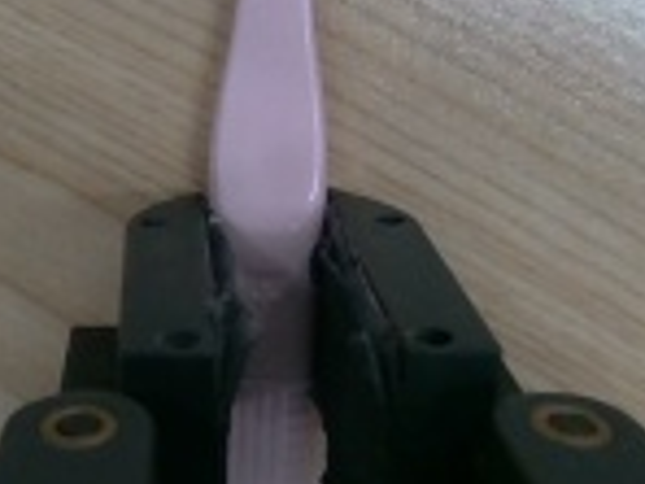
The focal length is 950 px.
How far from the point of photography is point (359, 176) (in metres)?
0.100

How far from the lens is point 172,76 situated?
0.102 metres

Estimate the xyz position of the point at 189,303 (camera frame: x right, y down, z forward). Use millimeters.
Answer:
(-11, 5, 77)

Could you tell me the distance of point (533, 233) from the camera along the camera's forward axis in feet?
0.367

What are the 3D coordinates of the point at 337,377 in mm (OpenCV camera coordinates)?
(1, 12, 86)

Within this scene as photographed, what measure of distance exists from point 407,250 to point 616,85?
0.038m

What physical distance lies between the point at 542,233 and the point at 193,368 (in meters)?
0.054

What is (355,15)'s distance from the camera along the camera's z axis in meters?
0.103

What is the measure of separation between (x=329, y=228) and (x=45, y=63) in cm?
3.8

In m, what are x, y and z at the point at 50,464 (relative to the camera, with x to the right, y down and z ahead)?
(-0.019, 0.016, 0.064)

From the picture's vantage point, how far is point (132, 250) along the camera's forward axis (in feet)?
0.270

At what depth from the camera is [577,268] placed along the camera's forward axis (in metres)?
0.114

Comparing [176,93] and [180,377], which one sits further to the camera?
[176,93]

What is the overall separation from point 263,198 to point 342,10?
0.026 meters

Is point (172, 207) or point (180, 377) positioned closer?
point (180, 377)

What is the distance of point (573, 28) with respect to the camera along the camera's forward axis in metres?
0.105

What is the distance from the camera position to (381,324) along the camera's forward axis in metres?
0.078

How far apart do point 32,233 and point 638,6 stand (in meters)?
0.071

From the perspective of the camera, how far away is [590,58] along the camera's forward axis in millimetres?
107

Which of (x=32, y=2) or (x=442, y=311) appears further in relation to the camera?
(x=32, y=2)
